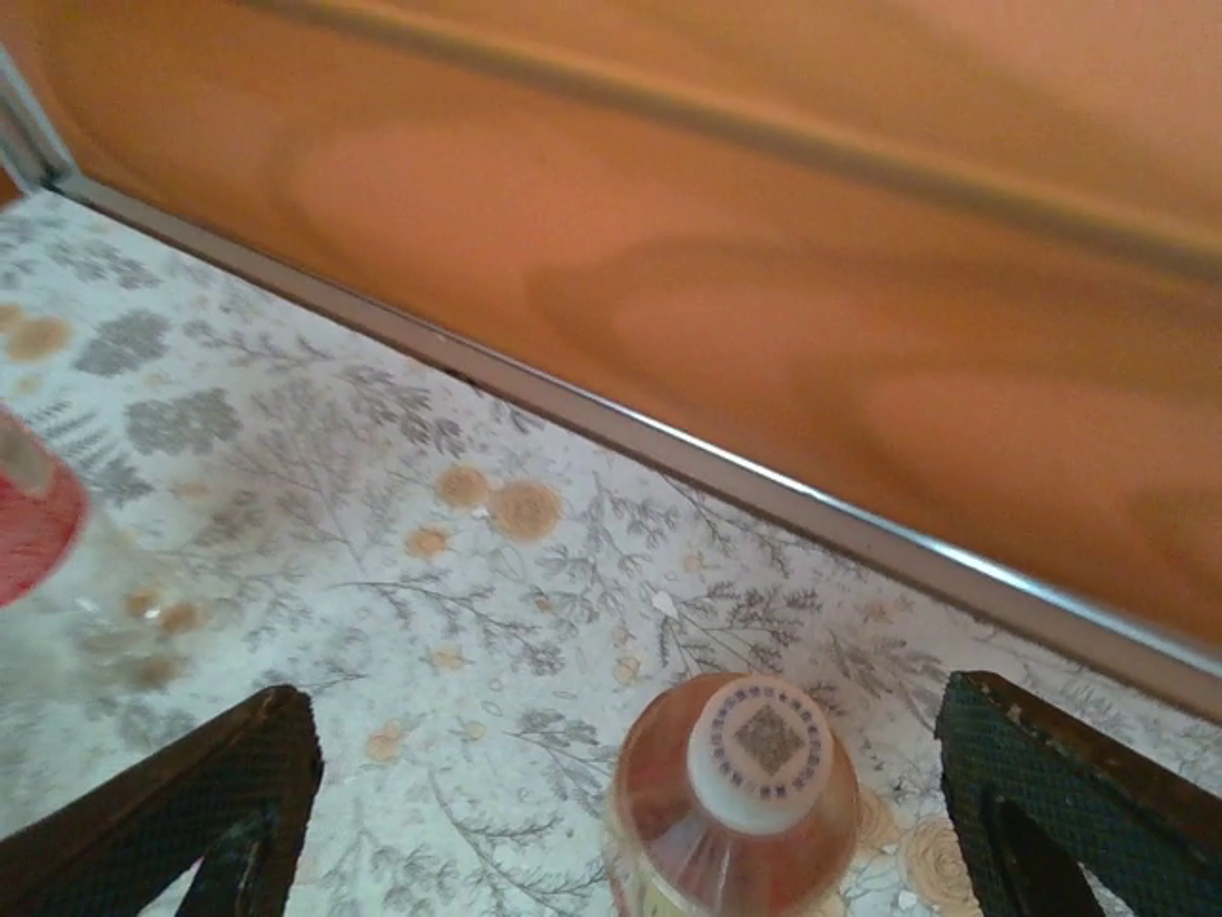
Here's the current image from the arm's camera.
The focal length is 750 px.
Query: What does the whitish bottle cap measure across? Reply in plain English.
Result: 2.9 centimetres or so.
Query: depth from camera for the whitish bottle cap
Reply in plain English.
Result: Close to 16.0 centimetres.
